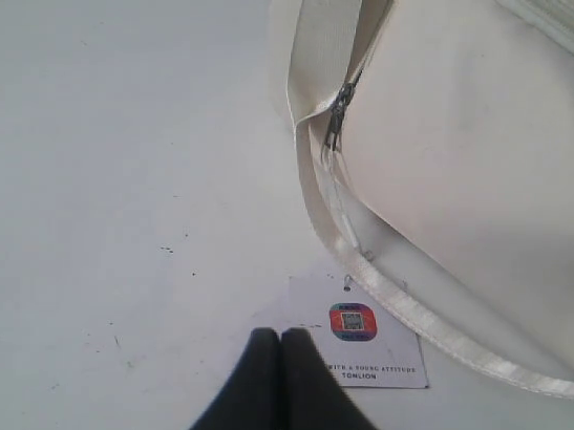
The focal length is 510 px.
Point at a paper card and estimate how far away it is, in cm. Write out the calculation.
Pixel: (358, 341)
Edge pixels: (288, 282), (412, 388)
Span in the image = √((412 − 288)² + (388 − 282)²) = 163 px
Physical span ≈ 9.0 cm
Depth = focal length × physical span / span in the image = 510 × 9.0 / 163 = 28.2 cm
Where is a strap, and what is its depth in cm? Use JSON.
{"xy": [441, 324], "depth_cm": 28.2}
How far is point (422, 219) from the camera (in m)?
0.282
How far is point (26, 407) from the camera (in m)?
0.253
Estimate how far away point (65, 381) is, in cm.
26.3
